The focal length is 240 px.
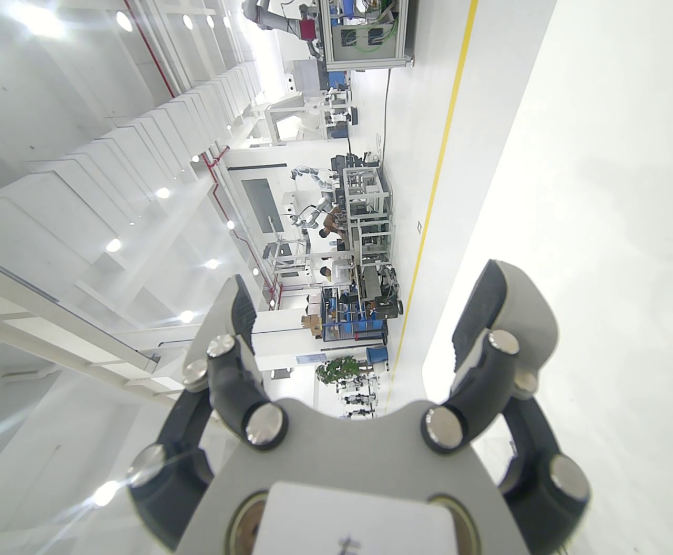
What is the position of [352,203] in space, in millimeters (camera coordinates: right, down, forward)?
(-83, -961, 4027)

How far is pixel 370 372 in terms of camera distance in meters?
6.116

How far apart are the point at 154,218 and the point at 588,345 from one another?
20.170 ft

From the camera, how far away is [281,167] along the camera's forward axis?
6.440m

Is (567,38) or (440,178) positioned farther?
(440,178)

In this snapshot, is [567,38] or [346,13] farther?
[346,13]

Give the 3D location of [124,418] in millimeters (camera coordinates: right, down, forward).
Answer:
(-4360, 2970, 4381)

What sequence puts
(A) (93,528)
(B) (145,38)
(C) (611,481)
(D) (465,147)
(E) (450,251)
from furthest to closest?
1. (B) (145,38)
2. (A) (93,528)
3. (E) (450,251)
4. (D) (465,147)
5. (C) (611,481)

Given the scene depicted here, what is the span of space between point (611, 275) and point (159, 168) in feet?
18.412

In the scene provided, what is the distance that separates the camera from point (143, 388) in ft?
16.304

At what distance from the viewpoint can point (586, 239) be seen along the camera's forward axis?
0.716ft

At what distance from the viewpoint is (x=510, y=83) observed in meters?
1.220

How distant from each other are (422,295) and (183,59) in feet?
22.500

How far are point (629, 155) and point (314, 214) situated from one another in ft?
12.849

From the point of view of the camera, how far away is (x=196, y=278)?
585.6cm

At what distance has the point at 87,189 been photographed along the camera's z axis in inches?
123.47

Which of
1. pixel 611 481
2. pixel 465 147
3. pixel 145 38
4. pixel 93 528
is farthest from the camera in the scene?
pixel 145 38

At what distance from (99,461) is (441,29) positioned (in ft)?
23.790

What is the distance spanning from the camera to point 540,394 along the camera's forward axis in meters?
0.289

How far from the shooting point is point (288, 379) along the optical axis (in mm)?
7354

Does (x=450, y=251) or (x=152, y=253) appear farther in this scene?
(x=152, y=253)

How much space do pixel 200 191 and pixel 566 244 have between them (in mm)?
6524

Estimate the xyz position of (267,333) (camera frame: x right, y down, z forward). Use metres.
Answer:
(-2.303, 1.924, 6.036)
